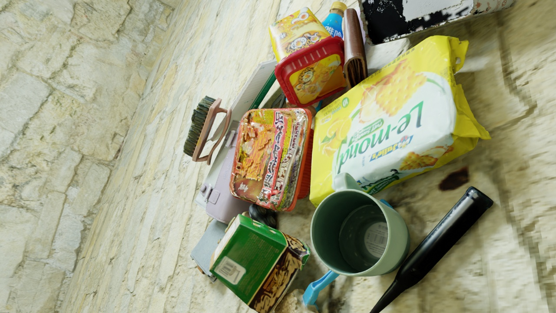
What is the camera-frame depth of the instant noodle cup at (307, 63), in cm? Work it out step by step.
Edges: (288, 16), (327, 97)
True size across the line of sight ~ 14.7 cm
Size in the image = sqrt((327 - 288)**2 + (97 - 16)**2) = 90 px
Focal length ~ 400 px
Depth = focal length * true size / size in the image = 400 * 14.7 / 90 = 65.3 cm
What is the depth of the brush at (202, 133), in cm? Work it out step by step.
Edges: (219, 98), (196, 162)
True size across the line of sight ~ 14.0 cm
Size in the image = sqrt((219 - 196)**2 + (162 - 98)**2) = 68 px
Depth = focal length * true size / size in the image = 400 * 14.0 / 68 = 82.4 cm
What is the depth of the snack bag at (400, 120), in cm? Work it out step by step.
Edges: (309, 197), (473, 114)
True size across the line of sight ~ 23.6 cm
Size in the image = sqrt((473 - 309)**2 + (197 - 114)**2) = 184 px
Depth = focal length * true size / size in the image = 400 * 23.6 / 184 = 51.3 cm
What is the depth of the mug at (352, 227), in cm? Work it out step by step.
Edges: (318, 205), (397, 267)
True size across the line of sight ~ 11.0 cm
Size in the image = sqrt((397 - 318)**2 + (267 - 205)**2) = 100 px
Depth = focal length * true size / size in the image = 400 * 11.0 / 100 = 44.0 cm
